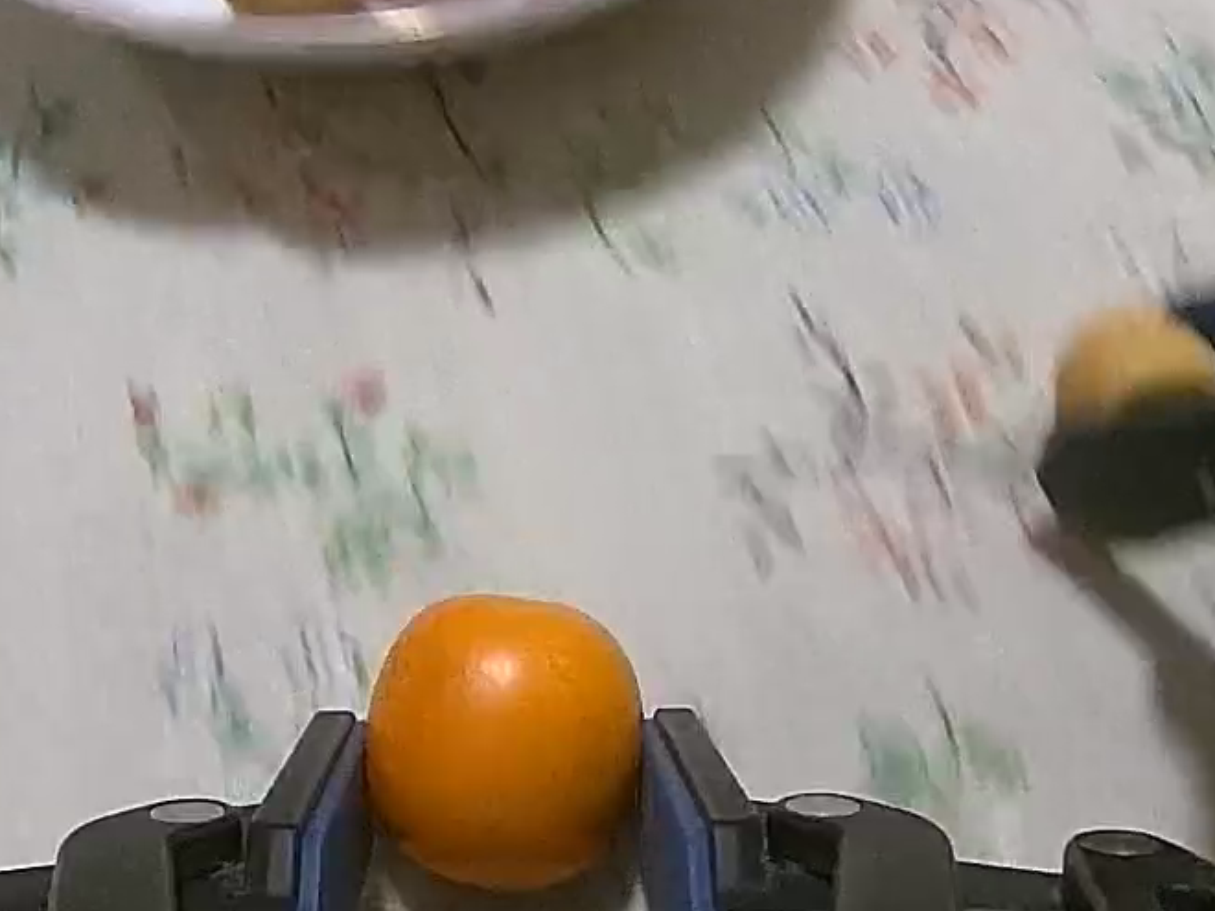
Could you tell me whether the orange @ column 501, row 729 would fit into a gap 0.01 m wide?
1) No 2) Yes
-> 1
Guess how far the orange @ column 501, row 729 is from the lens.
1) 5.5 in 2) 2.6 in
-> 1
